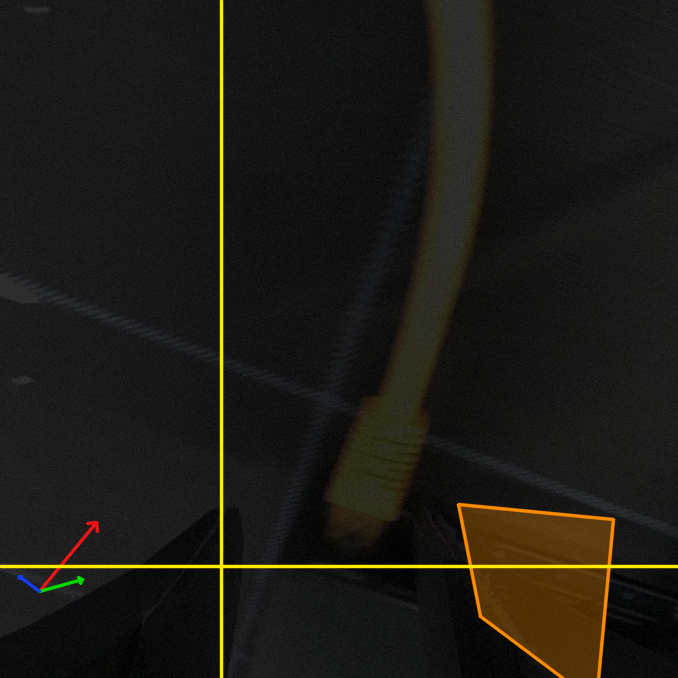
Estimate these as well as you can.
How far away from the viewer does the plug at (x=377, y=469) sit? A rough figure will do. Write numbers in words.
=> Thirteen centimetres
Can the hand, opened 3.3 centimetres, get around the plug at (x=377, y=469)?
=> Yes
